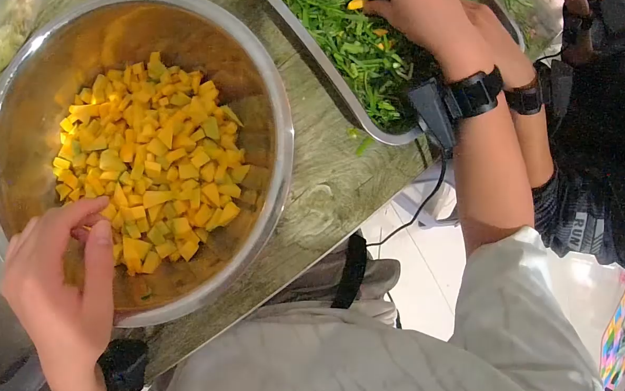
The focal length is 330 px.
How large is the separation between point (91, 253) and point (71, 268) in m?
0.019

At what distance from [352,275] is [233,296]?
0.170m

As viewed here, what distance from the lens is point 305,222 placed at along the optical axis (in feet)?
1.142

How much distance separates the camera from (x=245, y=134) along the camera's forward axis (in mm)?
316

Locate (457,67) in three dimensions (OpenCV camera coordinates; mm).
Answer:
(138, -118, 265)

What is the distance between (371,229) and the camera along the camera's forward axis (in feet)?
3.904

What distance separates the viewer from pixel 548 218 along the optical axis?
0.378 metres

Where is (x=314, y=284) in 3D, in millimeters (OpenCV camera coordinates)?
(4, 119, 425)

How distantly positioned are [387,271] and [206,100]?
0.322 metres

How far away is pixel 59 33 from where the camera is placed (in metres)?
0.270

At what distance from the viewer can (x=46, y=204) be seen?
26.0 centimetres

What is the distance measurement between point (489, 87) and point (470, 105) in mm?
26

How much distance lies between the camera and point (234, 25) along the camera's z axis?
8.59 inches

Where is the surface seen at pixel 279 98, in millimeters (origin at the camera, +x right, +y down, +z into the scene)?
(-23, -72, 230)

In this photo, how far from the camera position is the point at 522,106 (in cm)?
31.2

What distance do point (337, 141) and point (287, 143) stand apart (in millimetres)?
134

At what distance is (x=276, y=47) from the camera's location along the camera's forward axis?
0.341 metres
